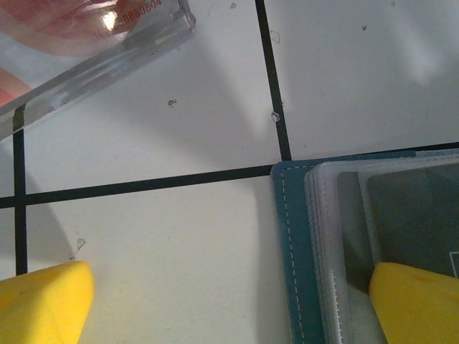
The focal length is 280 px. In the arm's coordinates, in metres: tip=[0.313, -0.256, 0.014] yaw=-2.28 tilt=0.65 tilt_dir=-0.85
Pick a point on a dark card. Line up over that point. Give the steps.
Dark card: pixel (423, 208)
Spot straight below the gripper: (229, 272)
Gap right in the image ≈ 0.066 m
Gap up in the image ≈ 0.023 m
Image right, in the arm's axes = (cos(yaw), sin(yaw)) = (cos(-2.28), sin(-2.28)) = (-0.651, -0.759)
Image up, in the arm's axes = (-sin(yaw), cos(yaw)) = (0.759, -0.651)
Move = gap right * image right + gap up * image up = 0.066 * (-0.651, -0.759) + 0.023 * (0.759, -0.651) = (-0.026, -0.065) m
New position = tip + move = (0.313, -0.256) + (-0.026, -0.065) = (0.287, -0.321) m
Length of the move = sqrt((-0.026)^2 + (-0.065)^2) = 0.070 m
Lined up to begin with (within 0.02 m)? 0.070 >= 0.02, so no
